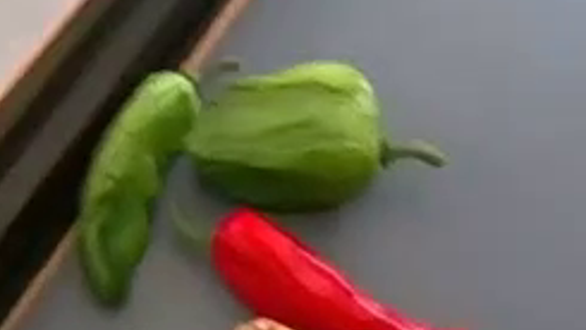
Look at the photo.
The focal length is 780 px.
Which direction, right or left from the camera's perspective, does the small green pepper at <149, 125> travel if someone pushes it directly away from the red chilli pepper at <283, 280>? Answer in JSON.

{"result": "left"}

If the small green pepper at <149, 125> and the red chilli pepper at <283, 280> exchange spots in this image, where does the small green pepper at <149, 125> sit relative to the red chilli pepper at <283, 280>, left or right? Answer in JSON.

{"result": "right"}

